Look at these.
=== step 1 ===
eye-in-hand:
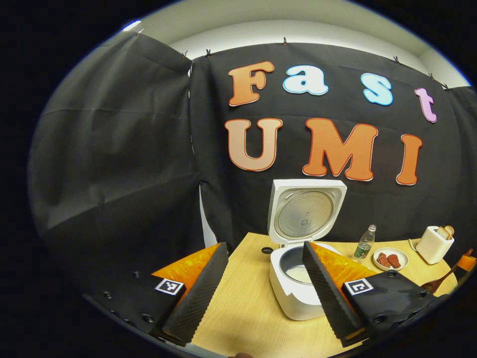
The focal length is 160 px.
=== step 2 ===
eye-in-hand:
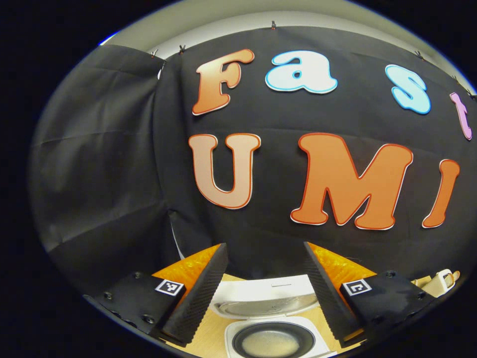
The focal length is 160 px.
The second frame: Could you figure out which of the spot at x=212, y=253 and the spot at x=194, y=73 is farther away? The spot at x=194, y=73
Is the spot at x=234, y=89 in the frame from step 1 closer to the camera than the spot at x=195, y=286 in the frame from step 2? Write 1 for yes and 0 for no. 0
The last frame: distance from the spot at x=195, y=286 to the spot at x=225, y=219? Approx. 21.7 inches
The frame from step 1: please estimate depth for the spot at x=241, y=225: Approx. 38.5 inches
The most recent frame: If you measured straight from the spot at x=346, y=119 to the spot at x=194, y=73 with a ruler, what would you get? Approx. 26.4 inches
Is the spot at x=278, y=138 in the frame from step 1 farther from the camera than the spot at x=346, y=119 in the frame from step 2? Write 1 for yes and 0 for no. 1
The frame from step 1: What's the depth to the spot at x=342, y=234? Approx. 25.8 inches
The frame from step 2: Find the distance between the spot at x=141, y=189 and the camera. Approx. 25.3 inches
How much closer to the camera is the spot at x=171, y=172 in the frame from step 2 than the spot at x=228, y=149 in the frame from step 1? 6.9 inches
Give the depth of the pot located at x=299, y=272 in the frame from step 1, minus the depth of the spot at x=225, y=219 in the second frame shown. -8.2 inches
